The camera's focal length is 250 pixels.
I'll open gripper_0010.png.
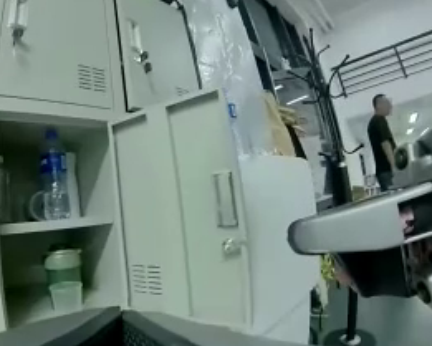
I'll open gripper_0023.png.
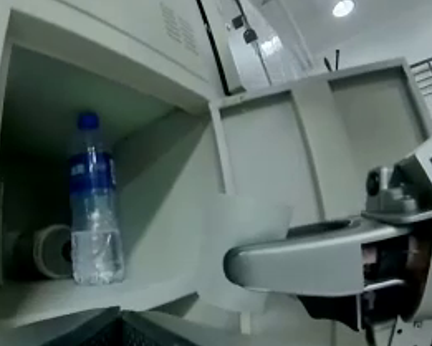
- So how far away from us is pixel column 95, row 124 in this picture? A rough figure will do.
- 31 centimetres
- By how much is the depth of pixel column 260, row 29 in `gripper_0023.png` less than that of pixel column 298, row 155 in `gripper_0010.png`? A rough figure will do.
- 94 centimetres
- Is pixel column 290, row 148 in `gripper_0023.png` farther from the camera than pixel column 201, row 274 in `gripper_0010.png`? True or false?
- False
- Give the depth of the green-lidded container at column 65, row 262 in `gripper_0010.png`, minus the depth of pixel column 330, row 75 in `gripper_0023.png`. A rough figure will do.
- 15 centimetres
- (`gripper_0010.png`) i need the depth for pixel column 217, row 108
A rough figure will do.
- 45 centimetres
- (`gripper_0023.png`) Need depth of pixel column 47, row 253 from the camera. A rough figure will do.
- 29 centimetres
